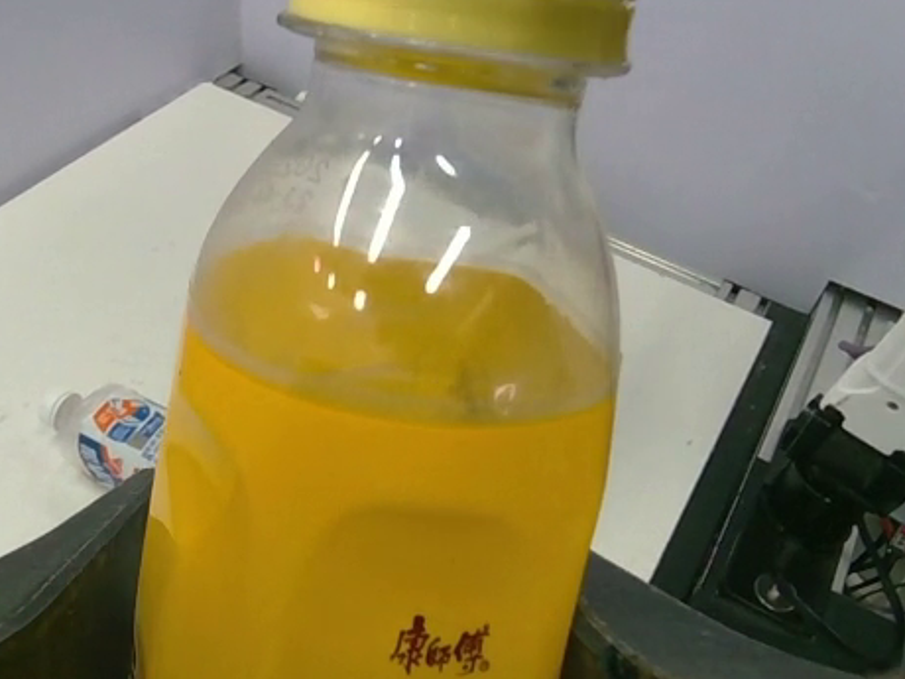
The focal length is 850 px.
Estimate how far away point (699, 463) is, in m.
0.697
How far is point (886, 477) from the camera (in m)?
0.538
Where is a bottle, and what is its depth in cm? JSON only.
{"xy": [380, 483], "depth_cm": 7.5}
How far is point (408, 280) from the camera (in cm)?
7.5
